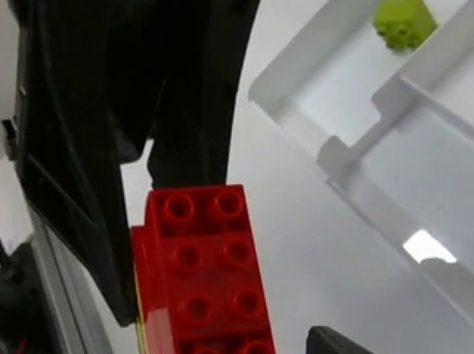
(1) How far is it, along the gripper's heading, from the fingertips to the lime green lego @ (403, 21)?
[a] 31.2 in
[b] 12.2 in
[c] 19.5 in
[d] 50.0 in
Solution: [b]
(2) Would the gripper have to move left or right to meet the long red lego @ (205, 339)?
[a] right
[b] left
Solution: [a]
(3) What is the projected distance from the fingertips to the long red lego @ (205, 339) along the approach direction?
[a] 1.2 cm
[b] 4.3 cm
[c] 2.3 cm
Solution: [a]
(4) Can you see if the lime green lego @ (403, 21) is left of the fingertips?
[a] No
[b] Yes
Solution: [a]
